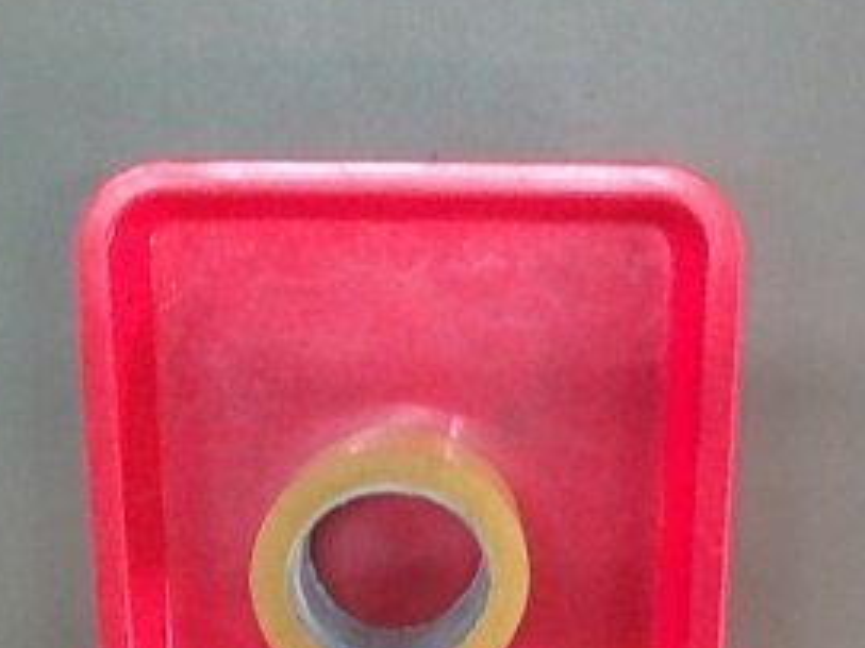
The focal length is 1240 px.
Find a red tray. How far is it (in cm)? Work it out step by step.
Location: (486, 352)
Opposite edges: (94, 542), (722, 542)
Apparent span = 722 - 94 = 628 px
True span ≈ 26.4 cm
Distance from the camera = focal length * true span / apparent span = 1240 * 26.4 / 628 = 52.1 cm
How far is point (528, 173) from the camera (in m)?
0.490
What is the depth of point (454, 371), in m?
0.529
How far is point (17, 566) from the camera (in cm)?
55.0
